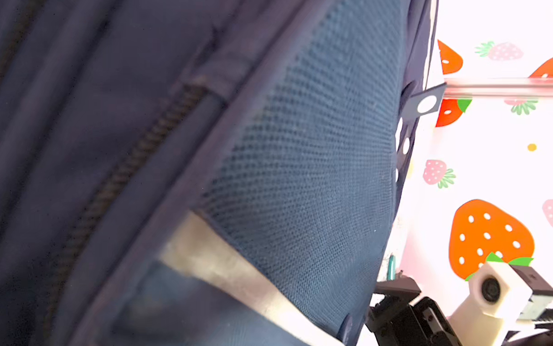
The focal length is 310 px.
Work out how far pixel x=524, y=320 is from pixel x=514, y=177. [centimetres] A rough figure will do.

59 cm

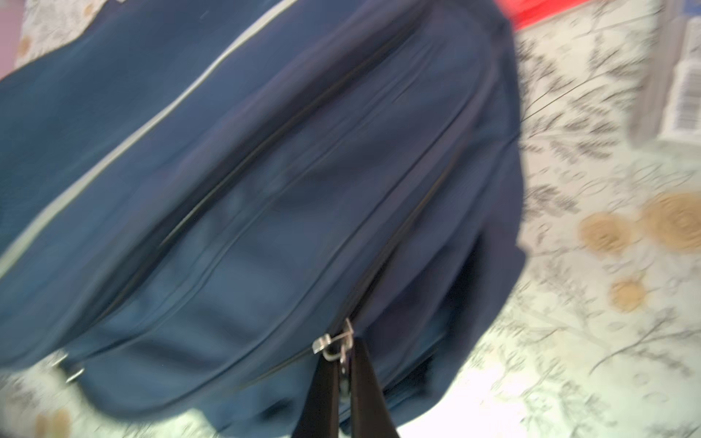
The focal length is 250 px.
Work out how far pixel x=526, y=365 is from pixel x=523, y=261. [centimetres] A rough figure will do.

7 cm

